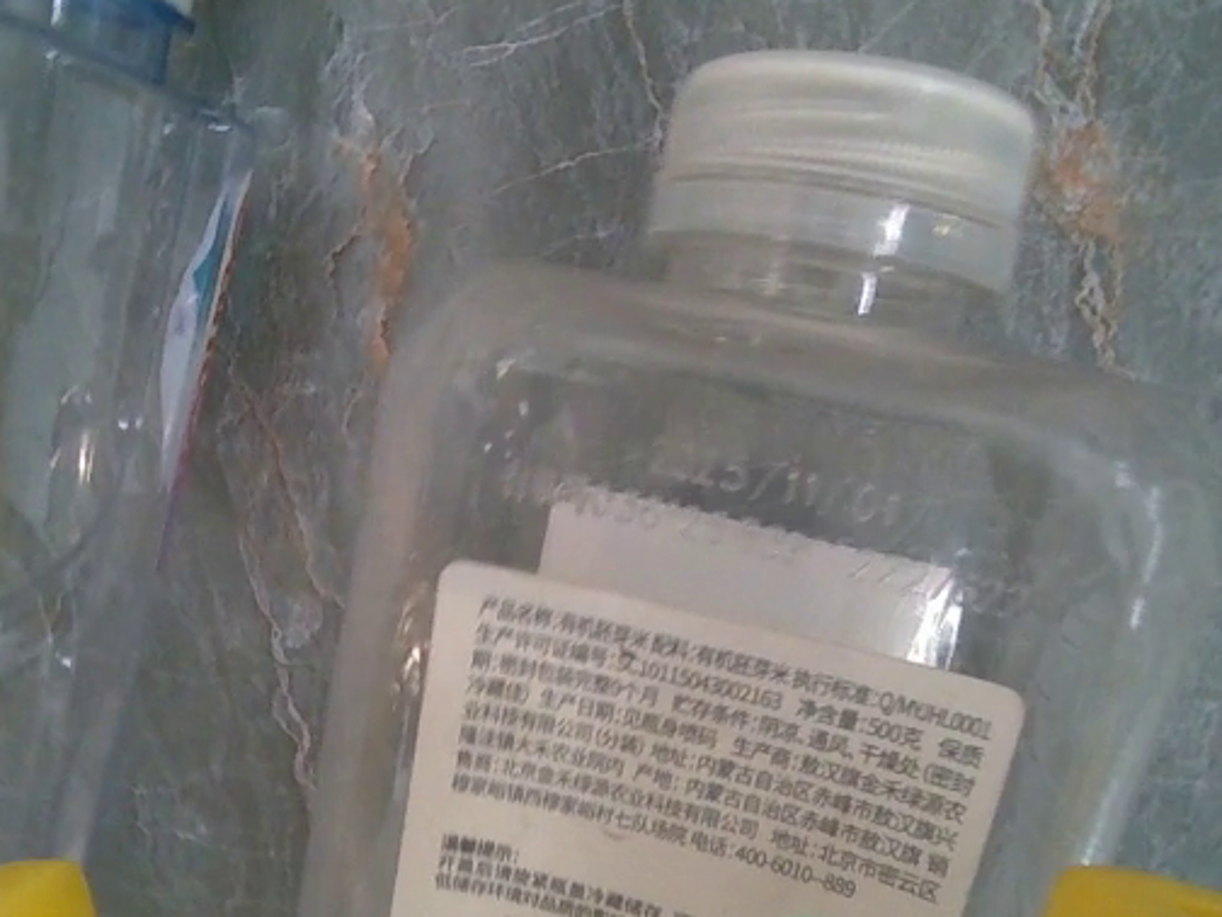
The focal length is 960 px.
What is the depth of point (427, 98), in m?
0.144
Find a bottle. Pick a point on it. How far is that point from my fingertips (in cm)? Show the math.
Where the fingertips would meet: at (565, 906), depth ≈ 9.4 cm
Bottle: at (772, 617), depth ≈ 9.6 cm
Forward = object depth - fingertip depth = 9.6 - 9.4 = 0.2 cm
Right of the fingertips ≈ 2.1 cm
Down from the fingertips ≈ -2.8 cm
Total distance = √(forward² + right² + down²) = √(0.2² + 2.1² + (-2.8)²) = 3.5 cm
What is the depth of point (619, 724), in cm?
10.1
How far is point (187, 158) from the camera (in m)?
0.132
